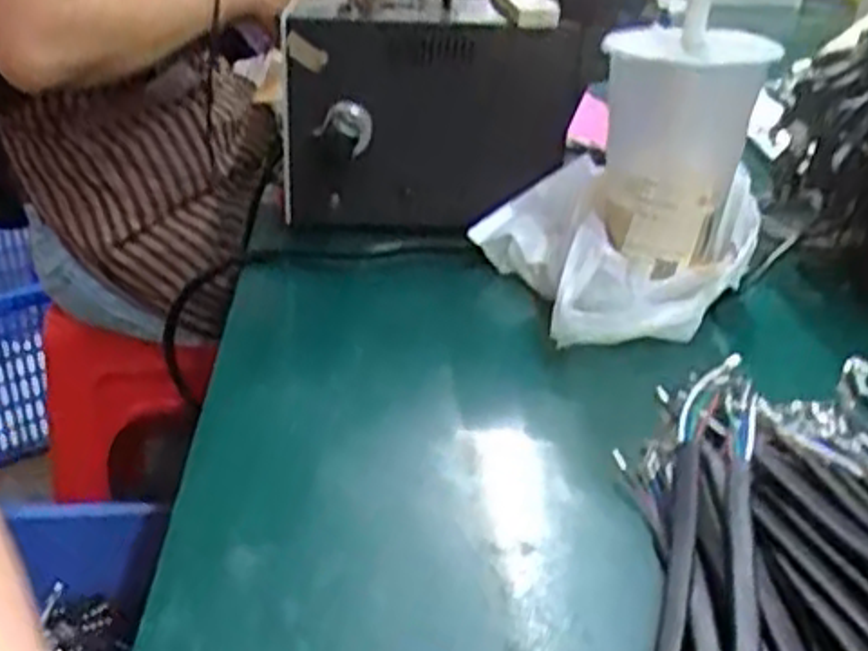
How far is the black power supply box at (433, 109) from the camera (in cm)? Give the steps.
Endpoints: (285, 103), (578, 103)
Actual size ≈ 17.8 cm
Size in pixels = 578 − 285 = 293 px
Focal length ≈ 1000 px
Distance = focal length × actual size ÷ size in pixels = 1000 × 17.8 ÷ 293 = 60.8 cm
